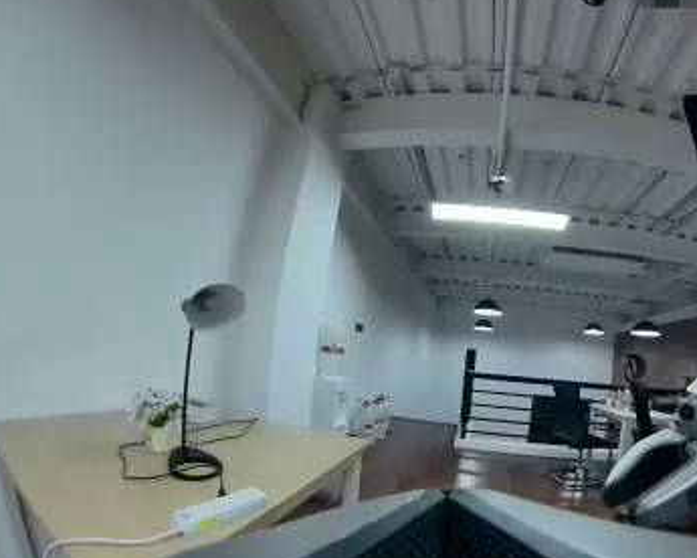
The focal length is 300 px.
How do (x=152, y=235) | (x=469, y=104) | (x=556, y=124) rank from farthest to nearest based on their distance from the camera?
(x=469, y=104) → (x=556, y=124) → (x=152, y=235)

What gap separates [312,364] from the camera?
2093 mm

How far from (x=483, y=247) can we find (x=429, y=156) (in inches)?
76.18

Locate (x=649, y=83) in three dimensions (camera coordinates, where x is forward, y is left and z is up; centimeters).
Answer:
(122.5, -176.8, 137.4)

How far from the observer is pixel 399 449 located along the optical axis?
307.8 cm

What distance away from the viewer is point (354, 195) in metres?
2.987

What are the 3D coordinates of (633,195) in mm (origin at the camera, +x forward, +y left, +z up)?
(2177, -2690, 966)

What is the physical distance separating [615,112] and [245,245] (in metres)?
2.541

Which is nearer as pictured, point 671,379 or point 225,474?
point 225,474

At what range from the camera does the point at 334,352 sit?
2486 millimetres

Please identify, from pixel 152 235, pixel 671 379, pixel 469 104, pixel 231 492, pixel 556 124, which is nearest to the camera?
pixel 231 492

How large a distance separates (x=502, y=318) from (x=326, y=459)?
4.188m

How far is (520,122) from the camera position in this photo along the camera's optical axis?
1.709 m

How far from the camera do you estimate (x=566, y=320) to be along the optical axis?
12.586 ft

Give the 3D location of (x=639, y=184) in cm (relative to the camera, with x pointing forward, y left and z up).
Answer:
(203.0, -260.3, 102.1)

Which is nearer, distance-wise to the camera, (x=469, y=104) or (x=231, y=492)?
(x=231, y=492)

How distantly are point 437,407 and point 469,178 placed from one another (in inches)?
131.10

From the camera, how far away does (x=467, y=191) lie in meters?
3.094

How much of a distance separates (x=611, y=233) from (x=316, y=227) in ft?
10.754

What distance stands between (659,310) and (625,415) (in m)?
3.161

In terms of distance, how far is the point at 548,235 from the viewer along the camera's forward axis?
305.1 cm

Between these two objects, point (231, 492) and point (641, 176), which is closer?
point (231, 492)

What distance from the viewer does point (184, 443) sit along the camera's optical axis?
0.796m
